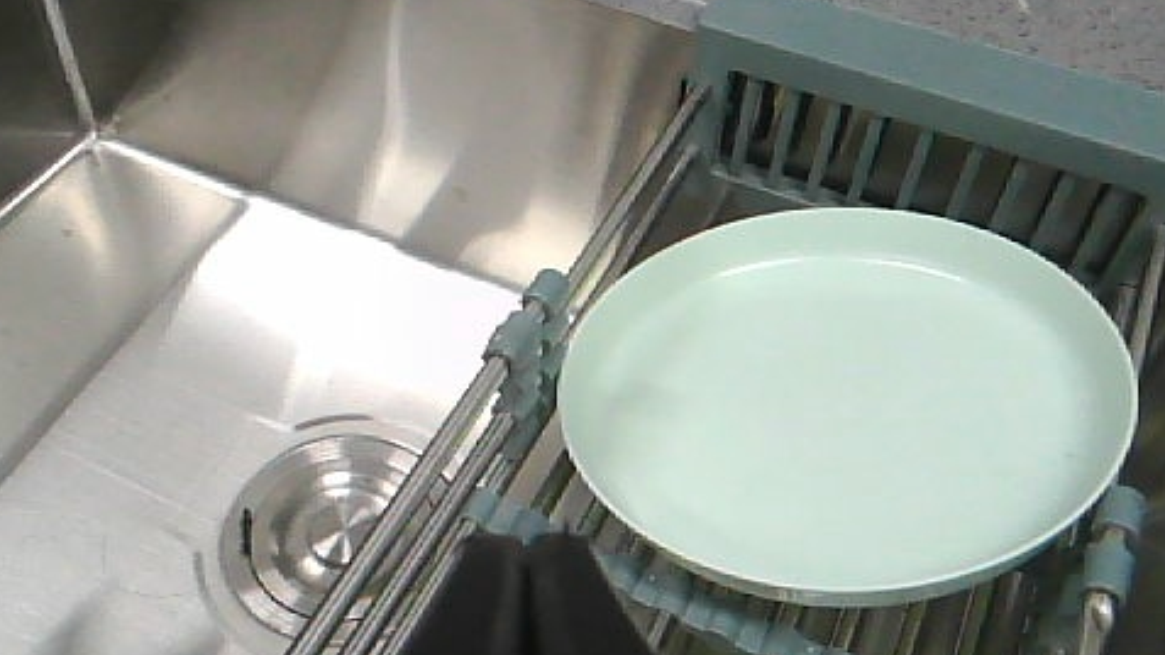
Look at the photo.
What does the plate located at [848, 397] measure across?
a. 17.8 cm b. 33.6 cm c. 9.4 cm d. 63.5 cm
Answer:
a.
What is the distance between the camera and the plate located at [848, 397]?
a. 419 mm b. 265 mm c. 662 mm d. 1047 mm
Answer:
a.
